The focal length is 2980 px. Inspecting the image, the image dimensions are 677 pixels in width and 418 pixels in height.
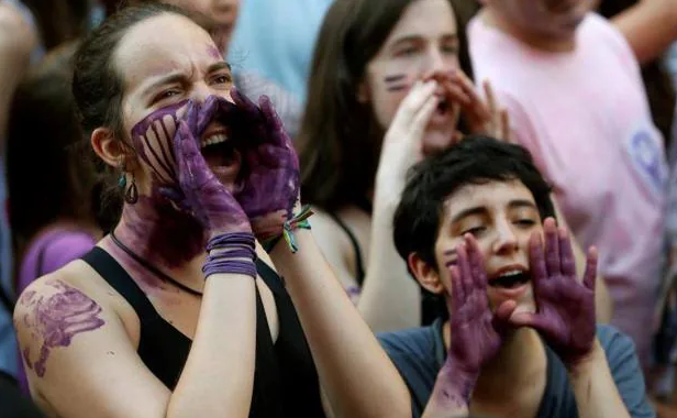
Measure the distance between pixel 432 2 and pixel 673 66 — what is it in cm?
197

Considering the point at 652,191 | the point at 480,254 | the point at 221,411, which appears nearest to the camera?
the point at 221,411

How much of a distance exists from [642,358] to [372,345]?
3250 mm

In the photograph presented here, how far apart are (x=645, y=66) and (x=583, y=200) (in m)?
1.36

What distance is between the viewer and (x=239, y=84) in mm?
7371

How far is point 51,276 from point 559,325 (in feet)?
3.85

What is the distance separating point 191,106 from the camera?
192 inches

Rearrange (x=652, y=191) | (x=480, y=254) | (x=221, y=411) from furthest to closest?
(x=652, y=191), (x=480, y=254), (x=221, y=411)

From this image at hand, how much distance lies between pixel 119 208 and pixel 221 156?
368 millimetres

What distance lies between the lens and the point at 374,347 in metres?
5.12

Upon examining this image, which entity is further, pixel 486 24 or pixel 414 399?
pixel 486 24

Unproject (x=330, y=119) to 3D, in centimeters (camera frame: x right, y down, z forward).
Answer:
(-2, -22, 738)

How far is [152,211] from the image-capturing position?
16.5 feet

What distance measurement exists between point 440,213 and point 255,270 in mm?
1413

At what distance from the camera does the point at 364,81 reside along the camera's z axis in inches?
293

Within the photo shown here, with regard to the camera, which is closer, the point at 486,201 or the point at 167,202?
the point at 167,202

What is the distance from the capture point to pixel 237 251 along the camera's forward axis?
15.5 ft

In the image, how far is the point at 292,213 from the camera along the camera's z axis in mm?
5117

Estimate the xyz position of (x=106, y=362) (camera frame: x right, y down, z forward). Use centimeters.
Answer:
(-36, 24, 464)

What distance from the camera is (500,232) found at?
5.91 meters

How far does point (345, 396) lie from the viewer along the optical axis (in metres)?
5.05

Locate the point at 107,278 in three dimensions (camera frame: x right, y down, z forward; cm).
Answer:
(-38, 12, 493)

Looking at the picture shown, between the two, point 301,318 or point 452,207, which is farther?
point 452,207
